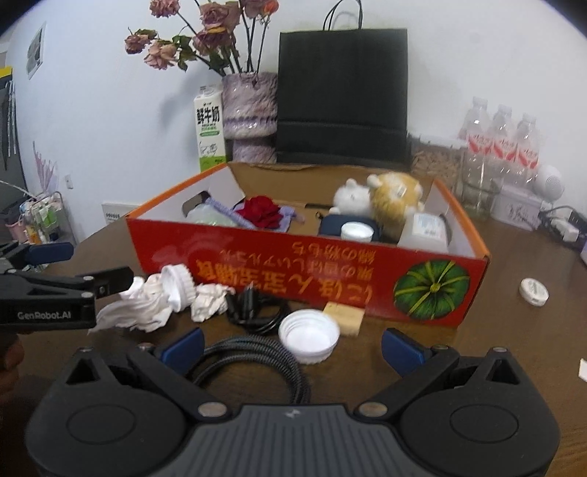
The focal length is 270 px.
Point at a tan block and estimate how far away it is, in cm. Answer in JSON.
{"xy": [347, 317], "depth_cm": 20.6}
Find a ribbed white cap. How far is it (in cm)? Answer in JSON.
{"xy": [179, 284], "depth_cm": 21.2}
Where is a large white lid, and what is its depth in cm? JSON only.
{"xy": [309, 336], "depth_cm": 18.7}
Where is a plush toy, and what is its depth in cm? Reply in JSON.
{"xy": [381, 199], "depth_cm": 26.6}
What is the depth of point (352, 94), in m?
0.426
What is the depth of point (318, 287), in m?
0.217
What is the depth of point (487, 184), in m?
0.397
